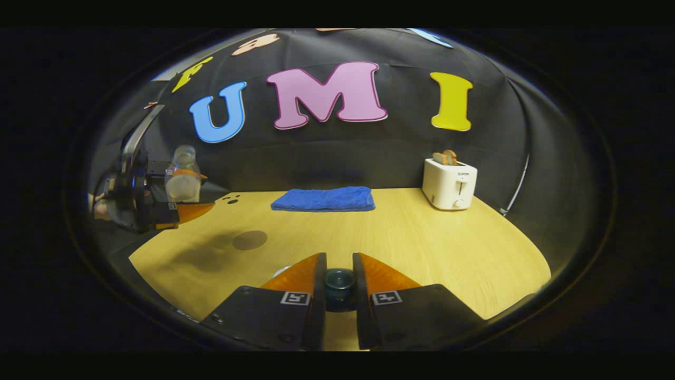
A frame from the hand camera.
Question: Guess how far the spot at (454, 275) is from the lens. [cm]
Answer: About 23.1 cm

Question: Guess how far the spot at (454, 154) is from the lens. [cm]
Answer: About 47.1 cm

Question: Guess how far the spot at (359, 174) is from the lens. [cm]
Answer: About 68.7 cm

